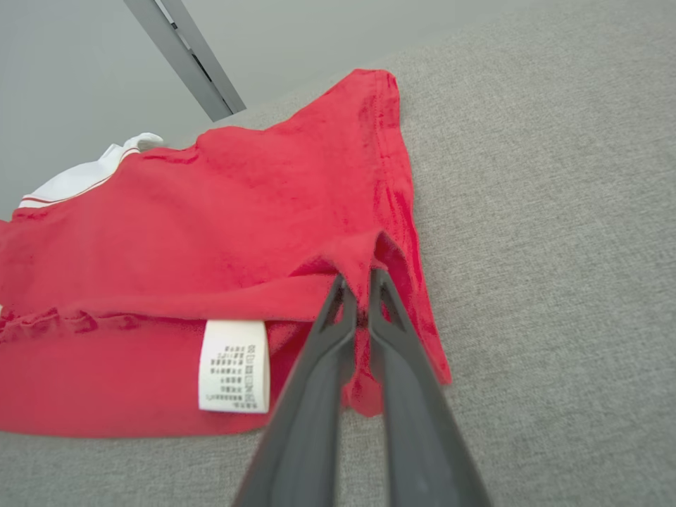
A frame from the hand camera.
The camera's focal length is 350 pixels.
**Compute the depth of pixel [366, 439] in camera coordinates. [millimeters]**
I'd estimate 139 mm.

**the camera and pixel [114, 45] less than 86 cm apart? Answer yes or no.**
Yes

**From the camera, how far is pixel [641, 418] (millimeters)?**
Approximately 113 mm.

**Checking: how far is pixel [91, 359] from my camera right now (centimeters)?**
Maybe 20 cm.

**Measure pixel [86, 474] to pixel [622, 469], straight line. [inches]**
Around 9 in.

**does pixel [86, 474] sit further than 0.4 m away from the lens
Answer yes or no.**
No

